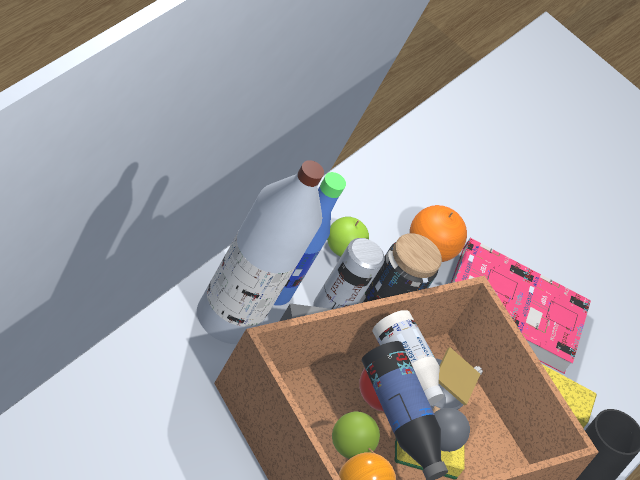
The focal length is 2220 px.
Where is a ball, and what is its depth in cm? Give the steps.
Pixel: (452, 428)
Opposite edges: (449, 408), (457, 449)
Span in the image = sqrt((457 - 449)**2 + (449 - 408)**2) = 42 px
True span ~ 5.4 cm
Distance from the camera = focal length * true span / span in the image = 2220 * 5.4 / 42 = 285.4 cm
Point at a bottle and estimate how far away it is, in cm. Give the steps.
Pixel: (406, 406)
Opposite edges: (389, 420), (428, 403)
Span in the image = sqrt((428 - 389)**2 + (420 - 403)**2) = 43 px
True span ~ 5.5 cm
Distance from the camera = focal length * true span / span in the image = 2220 * 5.5 / 43 = 284.0 cm
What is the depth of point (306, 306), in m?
2.98
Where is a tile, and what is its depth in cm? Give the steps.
Pixel: (457, 376)
Opposite edges: (441, 362), (472, 389)
Span in the image = sqrt((472 - 441)**2 + (389 - 362)**2) = 41 px
True span ~ 5.7 cm
Distance from the camera = focal length * true span / span in the image = 2220 * 5.7 / 41 = 308.6 cm
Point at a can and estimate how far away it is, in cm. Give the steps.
Pixel: (351, 275)
Opposite edges: (331, 308), (373, 242)
Span in the image = sqrt((373 - 331)**2 + (308 - 242)**2) = 78 px
True span ~ 11.2 cm
Distance from the camera = focal length * true span / span in the image = 2220 * 11.2 / 78 = 318.8 cm
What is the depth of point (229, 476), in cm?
282.0
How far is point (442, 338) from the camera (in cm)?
311.6
